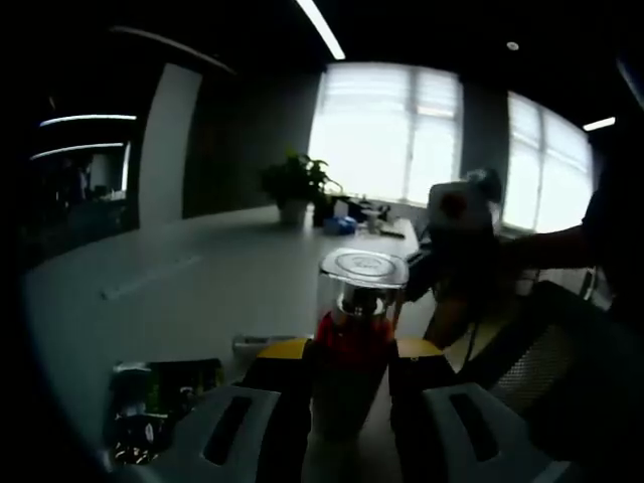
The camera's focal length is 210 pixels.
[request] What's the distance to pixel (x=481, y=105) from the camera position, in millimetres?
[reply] around 1618 mm
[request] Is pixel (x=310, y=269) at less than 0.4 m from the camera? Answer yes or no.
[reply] no
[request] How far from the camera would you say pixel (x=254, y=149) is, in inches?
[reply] around 89.7 in
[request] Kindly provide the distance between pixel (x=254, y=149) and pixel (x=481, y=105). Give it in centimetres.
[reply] around 276.9 cm
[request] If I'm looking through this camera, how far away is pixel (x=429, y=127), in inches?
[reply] around 75.8 in
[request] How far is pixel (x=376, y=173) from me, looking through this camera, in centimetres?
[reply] around 217.7 cm
